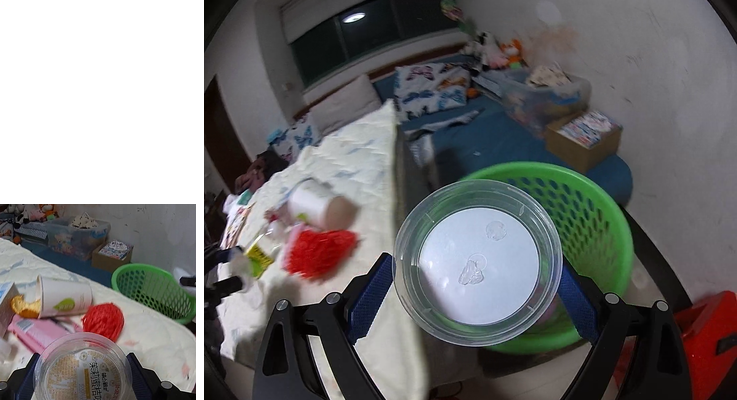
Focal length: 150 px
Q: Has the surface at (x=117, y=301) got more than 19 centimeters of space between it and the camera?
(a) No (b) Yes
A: b
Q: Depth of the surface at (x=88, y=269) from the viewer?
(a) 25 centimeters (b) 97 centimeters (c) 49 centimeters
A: b
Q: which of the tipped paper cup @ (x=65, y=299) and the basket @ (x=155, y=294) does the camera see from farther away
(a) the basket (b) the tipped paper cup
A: a
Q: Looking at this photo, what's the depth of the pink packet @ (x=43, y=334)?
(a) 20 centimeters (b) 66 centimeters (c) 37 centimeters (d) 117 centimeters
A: a
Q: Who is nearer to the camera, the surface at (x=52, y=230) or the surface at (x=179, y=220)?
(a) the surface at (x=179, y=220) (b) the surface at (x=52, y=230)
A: a
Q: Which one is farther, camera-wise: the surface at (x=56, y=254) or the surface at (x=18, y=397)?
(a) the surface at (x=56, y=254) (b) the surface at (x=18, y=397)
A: a
